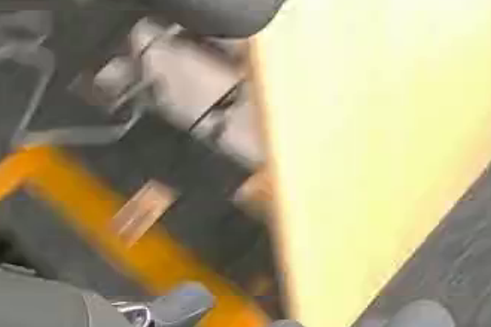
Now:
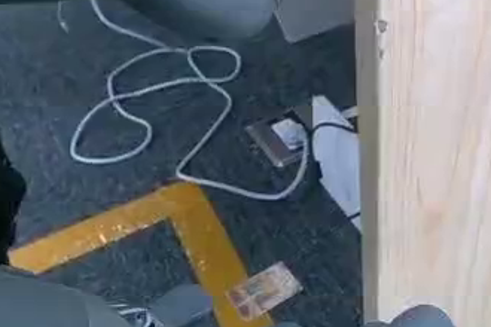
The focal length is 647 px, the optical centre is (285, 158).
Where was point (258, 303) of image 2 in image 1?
[136, 226]
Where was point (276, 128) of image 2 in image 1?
[102, 74]
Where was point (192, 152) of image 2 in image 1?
[26, 117]
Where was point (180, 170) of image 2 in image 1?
[20, 137]
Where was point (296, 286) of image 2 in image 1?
[168, 201]
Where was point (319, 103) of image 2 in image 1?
[137, 32]
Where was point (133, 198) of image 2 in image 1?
out of view
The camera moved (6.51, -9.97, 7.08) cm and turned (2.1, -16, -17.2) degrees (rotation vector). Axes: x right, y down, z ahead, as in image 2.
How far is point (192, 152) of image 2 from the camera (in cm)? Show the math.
Match in image 1: (26, 117)
Lens distortion: small
Corrected for the turn = (26, 117) rotated by (-2.1, 16, 17.2) degrees = (235, 99)
Shift in y = 99 - 152 = -53 px
Pixels from centre = 99 - 158 = -59 px
Depth = (focal length · move down - pixels from centre · move ahead) / shift = (647 · (-9.97) - (-59) · 7.08) / (-53) = (-6450.59 - (-417.72)) / (-53) = -6032.87 / (-53) = 113.8 cm
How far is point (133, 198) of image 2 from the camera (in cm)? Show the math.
Match in image 1: out of view, so can't triangulate
Estimated depth ≈ 105.6 cm
